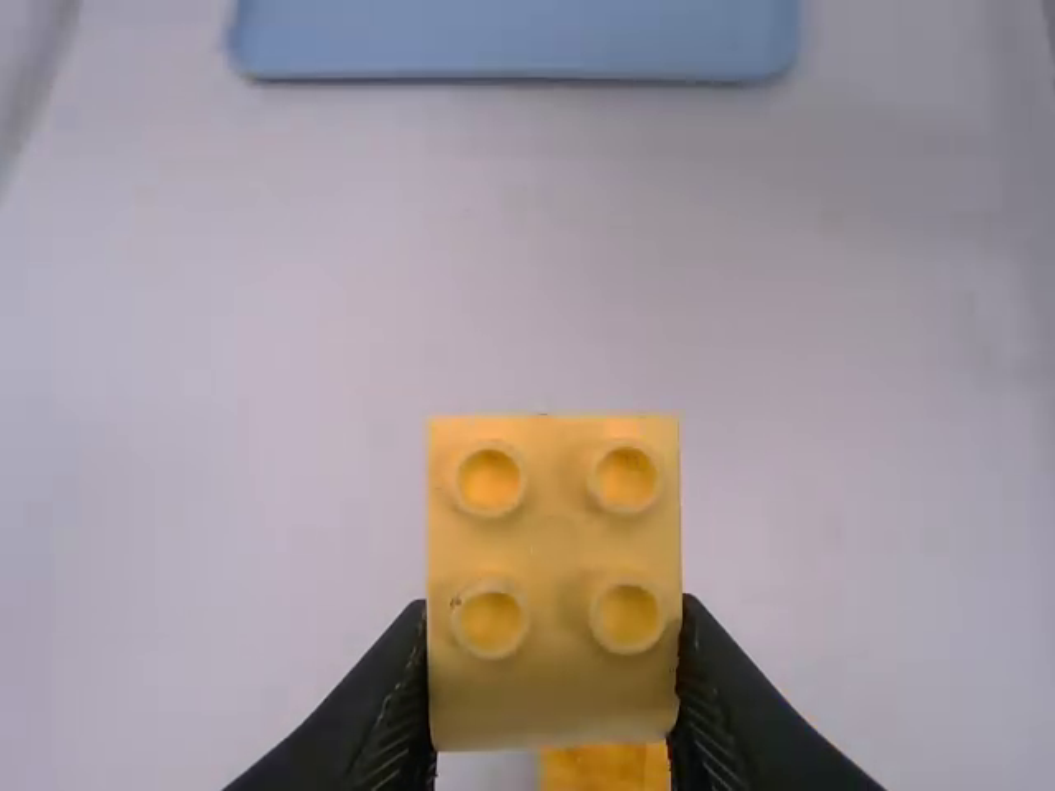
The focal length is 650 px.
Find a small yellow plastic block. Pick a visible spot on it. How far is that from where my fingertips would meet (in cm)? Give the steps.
Where the fingertips would meet: pixel (544, 635), depth ≈ 9.5 cm
Small yellow plastic block: pixel (554, 511), depth ≈ 8.1 cm
Ahead = object depth - fingertip depth = 8.1 - 9.5 = -1.4 cm
Right of the fingertips ≈ 0.1 cm
Down from the fingertips ≈ -2.1 cm
Straight-line distance = √(ahead² + right² + down²) = √((-1.4)² + 0.1² + (-2.1)²) = 2.5 cm
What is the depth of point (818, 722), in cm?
27.6
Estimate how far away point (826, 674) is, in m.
0.28
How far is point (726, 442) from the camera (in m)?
0.32
